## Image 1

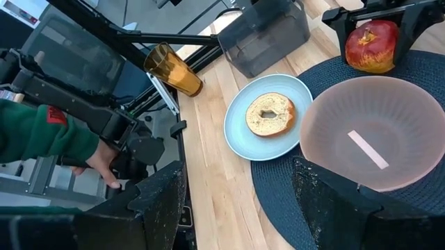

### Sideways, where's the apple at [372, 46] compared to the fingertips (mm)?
right 220 millimetres

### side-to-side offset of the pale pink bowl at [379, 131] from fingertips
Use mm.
right 237 millimetres

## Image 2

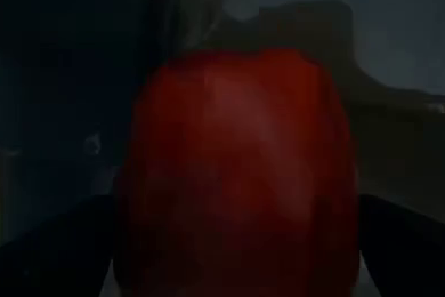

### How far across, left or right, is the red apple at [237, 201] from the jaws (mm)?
left 3 millimetres

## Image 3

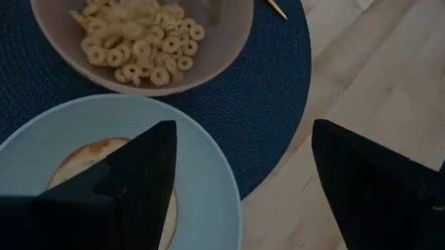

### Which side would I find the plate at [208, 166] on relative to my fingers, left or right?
left

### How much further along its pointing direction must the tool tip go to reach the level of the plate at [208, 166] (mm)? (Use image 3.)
137 millimetres

